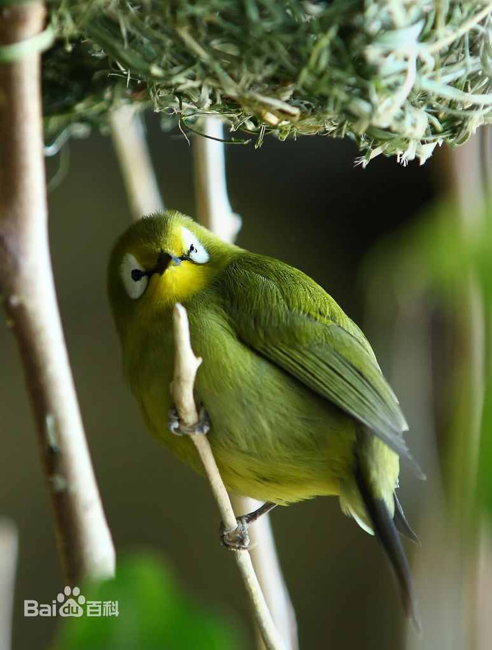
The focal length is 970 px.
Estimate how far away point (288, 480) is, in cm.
20.2
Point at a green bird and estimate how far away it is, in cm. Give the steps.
Location: (264, 376)
Endpoints: (124, 233), (417, 626)
Size in pixels = √((417 - 124)² + (626 - 233)²) = 490 px
True size ≈ 10.3 cm
Depth = focal length × true size / size in pixels = 970 × 10.3 / 490 = 20.4 cm
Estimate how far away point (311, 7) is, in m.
0.175
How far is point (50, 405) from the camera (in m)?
0.176
